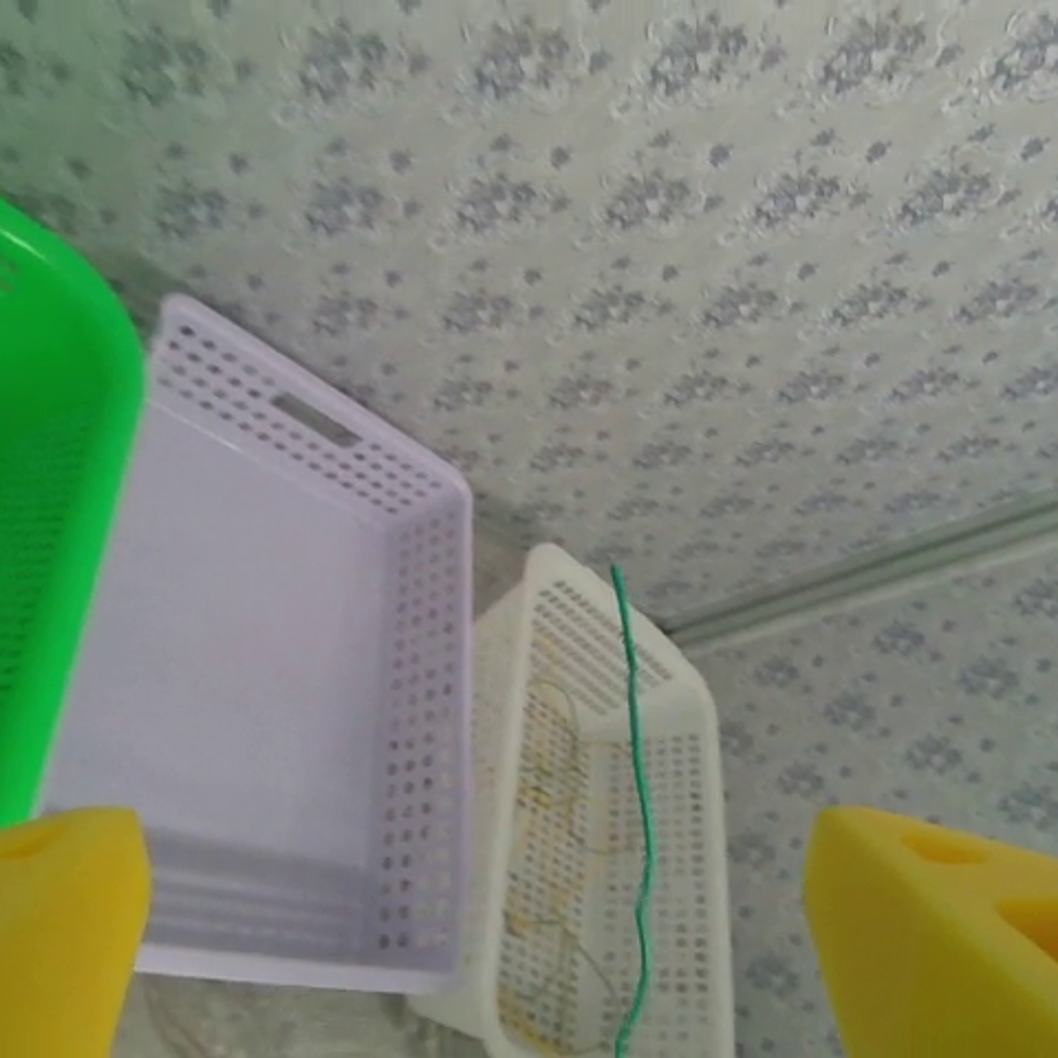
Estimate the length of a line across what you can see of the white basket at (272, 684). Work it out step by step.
True size ≈ 33.8 cm
Opposite edges: (243, 980), (293, 367)
Apparent size = √((293 − 243)² + (980 − 367)²) = 615 px
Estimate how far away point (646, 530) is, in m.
0.83
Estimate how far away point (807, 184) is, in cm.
48.9
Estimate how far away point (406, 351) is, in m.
0.60
